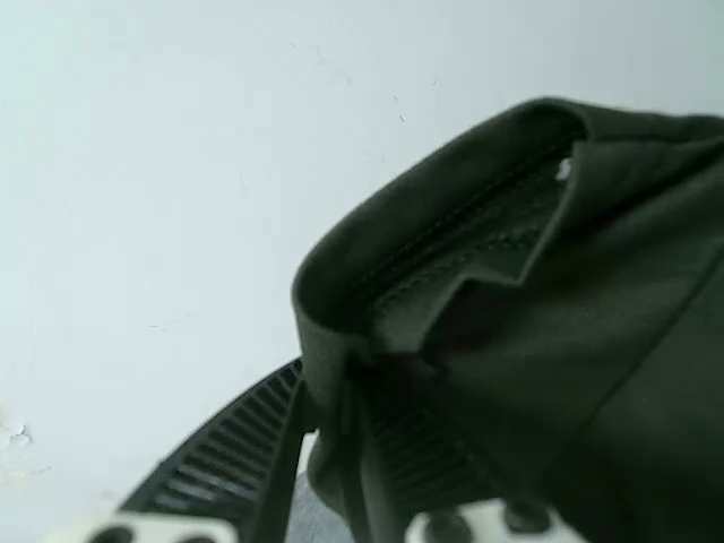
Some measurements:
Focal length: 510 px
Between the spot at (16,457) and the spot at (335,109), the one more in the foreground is the spot at (335,109).
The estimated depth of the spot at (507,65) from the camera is 0.336 m.
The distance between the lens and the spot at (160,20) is 0.307 m.
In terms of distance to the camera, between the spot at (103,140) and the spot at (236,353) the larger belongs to the spot at (236,353).
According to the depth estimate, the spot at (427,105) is 0.340 m from the camera.
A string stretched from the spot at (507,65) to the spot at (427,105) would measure 0.058 m.
